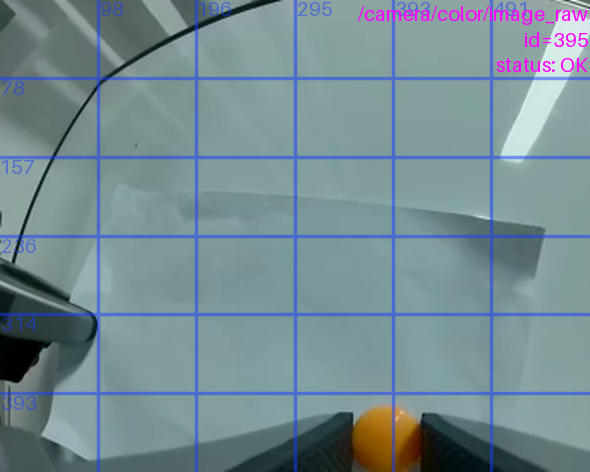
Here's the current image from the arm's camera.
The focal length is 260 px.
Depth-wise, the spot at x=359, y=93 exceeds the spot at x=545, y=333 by 9.8 centimetres.
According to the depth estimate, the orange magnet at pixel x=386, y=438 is 8.1 centimetres from the camera.
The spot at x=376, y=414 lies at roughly 8.8 centimetres from the camera.
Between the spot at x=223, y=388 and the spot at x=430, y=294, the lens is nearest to the spot at x=430, y=294.
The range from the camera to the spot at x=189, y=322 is 14.8 centimetres.
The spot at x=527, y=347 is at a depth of 7.0 centimetres.
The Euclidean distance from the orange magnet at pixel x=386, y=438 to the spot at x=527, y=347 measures 7.2 centimetres.
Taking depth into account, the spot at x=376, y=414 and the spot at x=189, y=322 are 11.3 centimetres apart.
